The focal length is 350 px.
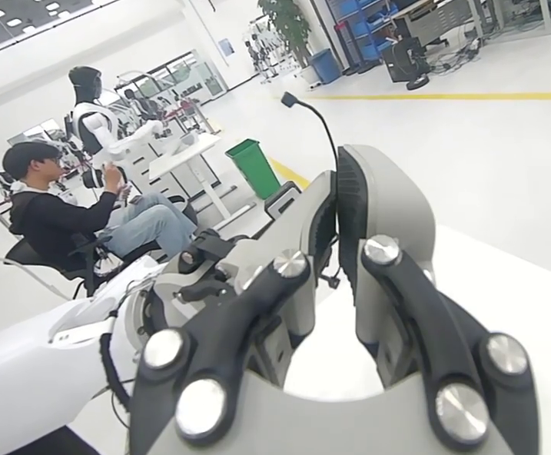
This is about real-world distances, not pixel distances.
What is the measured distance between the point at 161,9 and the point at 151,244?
509.7 cm

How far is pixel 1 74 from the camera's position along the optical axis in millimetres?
5492

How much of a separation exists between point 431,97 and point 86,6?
18.489ft

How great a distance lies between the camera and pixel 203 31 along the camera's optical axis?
582.9cm

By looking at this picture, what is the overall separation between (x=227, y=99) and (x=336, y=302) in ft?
19.460

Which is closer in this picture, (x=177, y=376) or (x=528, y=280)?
(x=177, y=376)

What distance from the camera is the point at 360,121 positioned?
10.650 feet

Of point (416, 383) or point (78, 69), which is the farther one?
point (78, 69)

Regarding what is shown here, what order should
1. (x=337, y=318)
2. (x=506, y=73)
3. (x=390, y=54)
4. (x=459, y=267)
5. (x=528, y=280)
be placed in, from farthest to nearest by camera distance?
1. (x=390, y=54)
2. (x=506, y=73)
3. (x=337, y=318)
4. (x=459, y=267)
5. (x=528, y=280)

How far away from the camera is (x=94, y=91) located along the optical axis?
8.400ft

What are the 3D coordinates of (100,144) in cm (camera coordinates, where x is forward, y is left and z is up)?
(264.2, 122.7, 63.1)

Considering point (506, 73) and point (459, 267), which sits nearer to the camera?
point (459, 267)

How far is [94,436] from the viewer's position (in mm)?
1711

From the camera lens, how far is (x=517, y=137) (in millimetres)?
1720

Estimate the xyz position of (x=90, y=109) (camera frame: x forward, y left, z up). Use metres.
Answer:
(2.514, 1.252, 0.844)

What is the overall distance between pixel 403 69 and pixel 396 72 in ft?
0.432

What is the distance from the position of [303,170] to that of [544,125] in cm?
180.3

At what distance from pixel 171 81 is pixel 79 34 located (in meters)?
1.433

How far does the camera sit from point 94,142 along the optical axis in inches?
103.95

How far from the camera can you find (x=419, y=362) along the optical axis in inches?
2.85

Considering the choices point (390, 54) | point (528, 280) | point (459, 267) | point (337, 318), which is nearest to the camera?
point (528, 280)

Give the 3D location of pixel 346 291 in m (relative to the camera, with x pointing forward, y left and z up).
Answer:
(0.592, -0.126, -0.103)

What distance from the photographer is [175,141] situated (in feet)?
10.182
